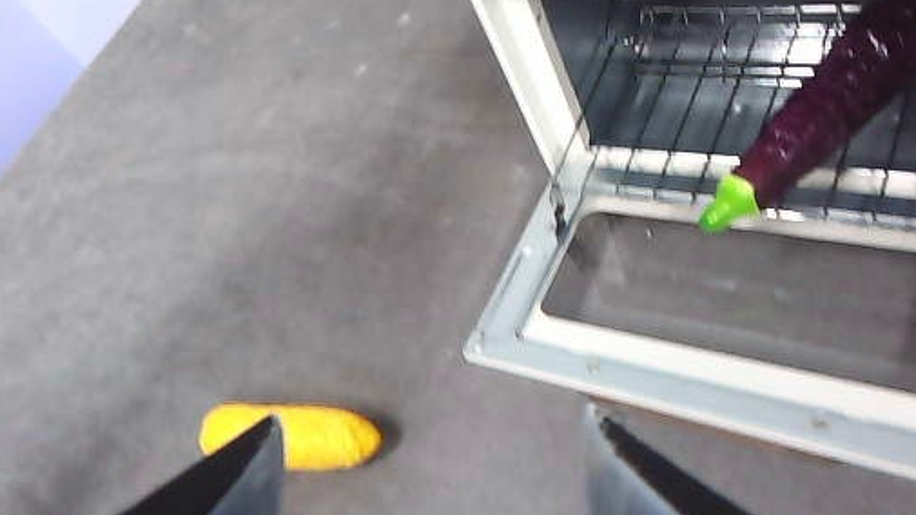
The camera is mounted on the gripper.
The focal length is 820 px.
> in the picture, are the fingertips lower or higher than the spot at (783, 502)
higher
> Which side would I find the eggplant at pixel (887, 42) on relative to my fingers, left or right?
right
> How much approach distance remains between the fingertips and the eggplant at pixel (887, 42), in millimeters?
309
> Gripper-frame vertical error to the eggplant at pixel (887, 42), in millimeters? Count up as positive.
33
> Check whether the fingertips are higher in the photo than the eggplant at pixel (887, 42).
no
